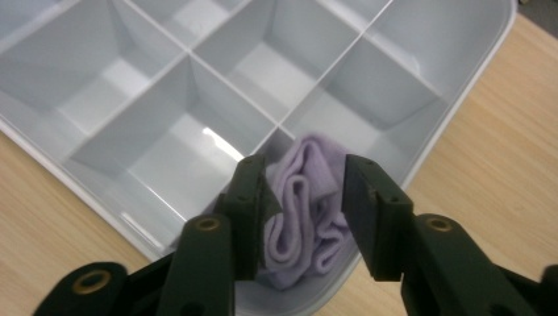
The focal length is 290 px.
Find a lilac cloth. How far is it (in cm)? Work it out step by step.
Location: (307, 233)
Opposite edges: (304, 274), (312, 135)
Size in pixels = √((312 − 304)² + (274 − 135)²) = 139 px
Physical size ≈ 6.7 cm
Depth = focal length × physical size ÷ size in pixels = 290 × 6.7 ÷ 139 = 14.0 cm
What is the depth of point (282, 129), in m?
0.15
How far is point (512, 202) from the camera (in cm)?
22.0
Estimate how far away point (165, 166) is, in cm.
18.5
